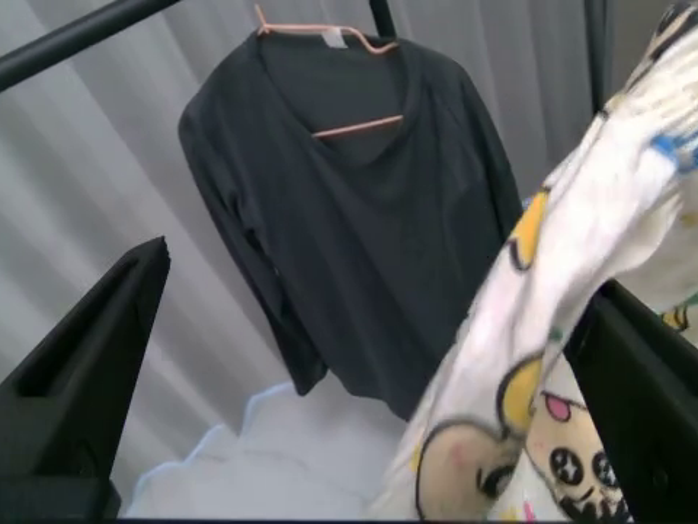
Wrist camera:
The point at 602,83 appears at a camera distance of 1.494 meters.
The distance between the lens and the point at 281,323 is 0.859 meters.
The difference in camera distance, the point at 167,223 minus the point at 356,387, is 0.207 meters.
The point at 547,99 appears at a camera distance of 1.739 meters.
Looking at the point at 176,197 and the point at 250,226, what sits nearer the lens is the point at 250,226.
